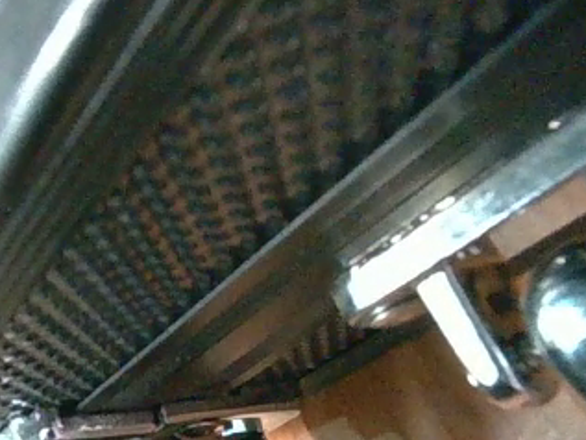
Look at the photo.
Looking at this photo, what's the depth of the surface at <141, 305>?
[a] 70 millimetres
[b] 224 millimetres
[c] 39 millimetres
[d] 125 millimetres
a
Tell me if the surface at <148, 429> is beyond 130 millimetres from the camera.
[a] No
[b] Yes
a
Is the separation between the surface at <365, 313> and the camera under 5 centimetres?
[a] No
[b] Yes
a
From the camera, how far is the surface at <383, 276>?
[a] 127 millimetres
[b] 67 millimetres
b
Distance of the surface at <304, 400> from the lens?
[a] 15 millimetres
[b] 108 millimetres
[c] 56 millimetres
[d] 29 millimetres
b
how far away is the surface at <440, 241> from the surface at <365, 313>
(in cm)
1.0 centimetres.
